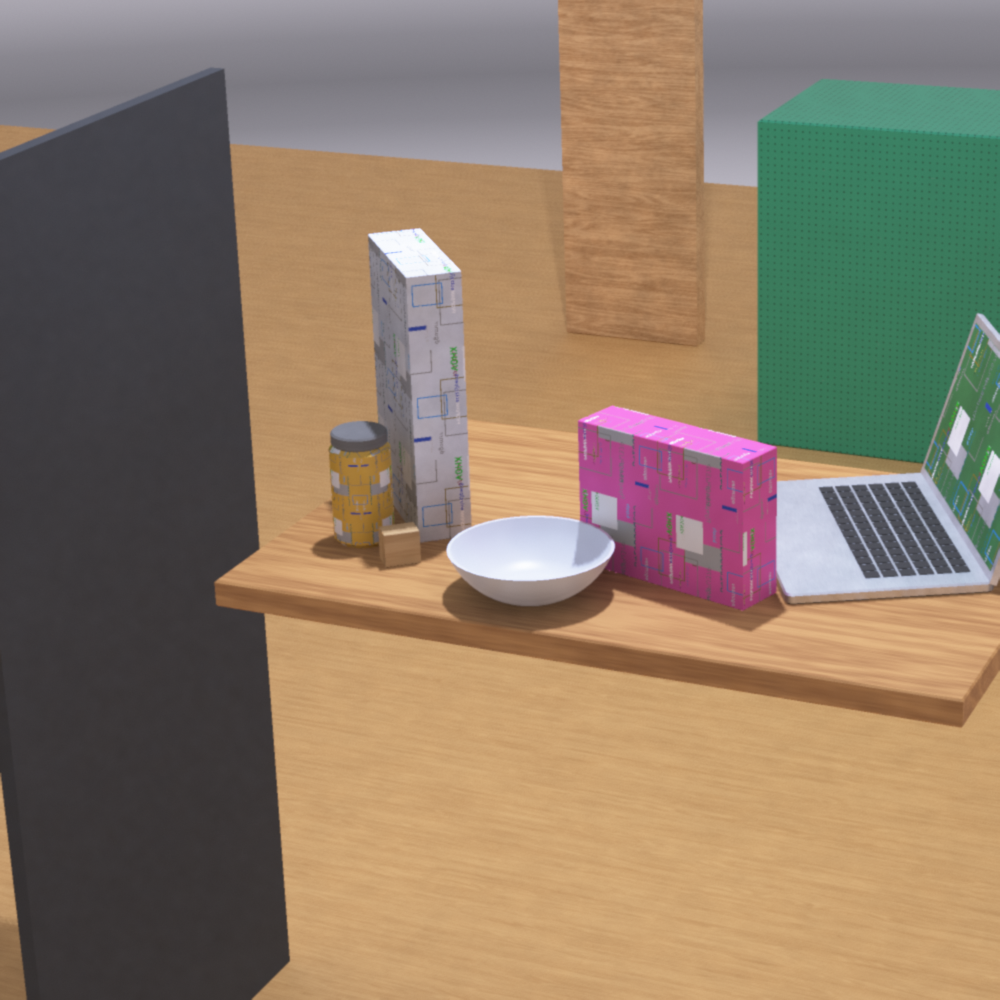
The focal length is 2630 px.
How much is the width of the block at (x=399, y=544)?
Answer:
Maybe 0.04 m.
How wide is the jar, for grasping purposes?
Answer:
It measures about 0.07 m.
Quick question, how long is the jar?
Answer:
0.14 m.
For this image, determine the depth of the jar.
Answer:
2.86 m.
